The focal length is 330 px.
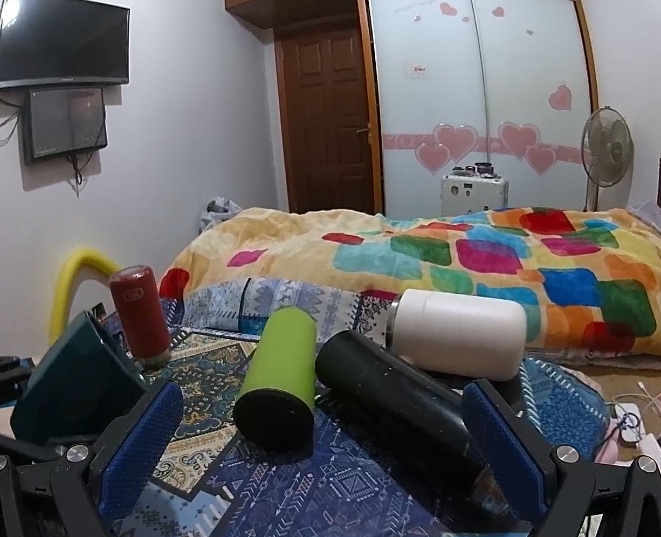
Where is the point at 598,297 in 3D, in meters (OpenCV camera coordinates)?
(0.580, 0.051, 0.546)

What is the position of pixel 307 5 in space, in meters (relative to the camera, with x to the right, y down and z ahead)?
(-0.158, -2.079, 2.020)

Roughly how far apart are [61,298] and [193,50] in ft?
5.456

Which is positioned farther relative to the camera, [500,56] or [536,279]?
[500,56]

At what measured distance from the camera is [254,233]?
91.0 cm

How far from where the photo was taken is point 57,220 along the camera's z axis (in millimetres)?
997

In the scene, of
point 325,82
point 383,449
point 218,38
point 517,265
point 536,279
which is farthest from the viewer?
point 325,82

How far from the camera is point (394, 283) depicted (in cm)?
61.2

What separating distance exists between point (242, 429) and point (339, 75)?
283.5cm

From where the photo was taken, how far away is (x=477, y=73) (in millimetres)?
1679

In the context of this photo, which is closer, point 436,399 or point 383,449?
point 436,399

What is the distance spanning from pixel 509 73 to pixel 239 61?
194.8 cm

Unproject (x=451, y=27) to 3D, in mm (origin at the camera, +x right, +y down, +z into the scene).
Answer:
(773, -1545, 1608)

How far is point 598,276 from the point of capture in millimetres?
595

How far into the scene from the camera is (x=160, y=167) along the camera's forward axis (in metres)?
1.567

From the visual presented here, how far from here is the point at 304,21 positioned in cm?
234.5

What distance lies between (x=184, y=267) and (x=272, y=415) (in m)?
0.686

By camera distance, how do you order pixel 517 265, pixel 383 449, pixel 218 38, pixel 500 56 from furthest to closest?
1. pixel 218 38
2. pixel 500 56
3. pixel 517 265
4. pixel 383 449

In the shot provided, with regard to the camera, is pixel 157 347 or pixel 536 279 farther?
pixel 536 279

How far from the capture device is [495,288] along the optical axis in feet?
2.022

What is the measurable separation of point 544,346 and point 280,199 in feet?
8.991

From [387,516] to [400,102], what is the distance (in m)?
2.163

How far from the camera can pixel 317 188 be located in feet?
9.441
